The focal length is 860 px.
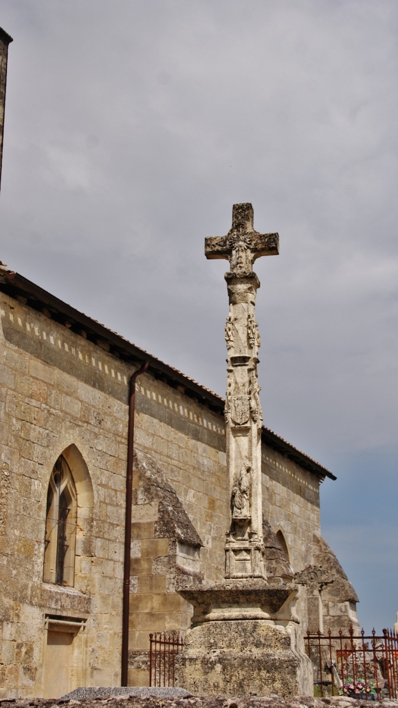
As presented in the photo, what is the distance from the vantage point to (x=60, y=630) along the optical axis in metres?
10.0

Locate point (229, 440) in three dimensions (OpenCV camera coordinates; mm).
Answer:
(259, 742, 7336)

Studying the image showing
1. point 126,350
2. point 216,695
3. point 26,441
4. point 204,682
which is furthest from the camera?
point 126,350

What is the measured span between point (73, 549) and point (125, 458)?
5.24 feet

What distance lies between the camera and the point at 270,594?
6.46 m

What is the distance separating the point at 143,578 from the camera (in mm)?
11211

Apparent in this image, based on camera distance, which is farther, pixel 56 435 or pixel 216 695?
pixel 56 435

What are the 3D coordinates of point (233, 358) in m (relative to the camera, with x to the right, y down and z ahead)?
(0.30, 0.04, 7.46)

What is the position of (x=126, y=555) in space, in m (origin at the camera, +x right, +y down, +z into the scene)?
(-0.95, 2.67, 11.32)

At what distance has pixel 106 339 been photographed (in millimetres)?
11594

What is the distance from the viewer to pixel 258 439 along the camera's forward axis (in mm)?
7363

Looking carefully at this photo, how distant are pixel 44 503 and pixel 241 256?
4.03m

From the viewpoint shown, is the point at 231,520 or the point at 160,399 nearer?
the point at 231,520

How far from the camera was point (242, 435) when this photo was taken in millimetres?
7324

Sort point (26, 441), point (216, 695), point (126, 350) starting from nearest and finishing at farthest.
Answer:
point (216, 695) < point (26, 441) < point (126, 350)

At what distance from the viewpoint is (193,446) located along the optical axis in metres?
13.8

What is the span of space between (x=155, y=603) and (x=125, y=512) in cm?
129

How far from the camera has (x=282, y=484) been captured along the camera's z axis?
18.4 meters

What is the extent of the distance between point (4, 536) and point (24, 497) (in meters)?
0.57

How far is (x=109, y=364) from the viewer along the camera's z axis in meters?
11.8

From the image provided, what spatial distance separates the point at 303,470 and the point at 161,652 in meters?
10.5

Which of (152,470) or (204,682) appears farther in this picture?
(152,470)

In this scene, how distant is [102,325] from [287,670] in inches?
241
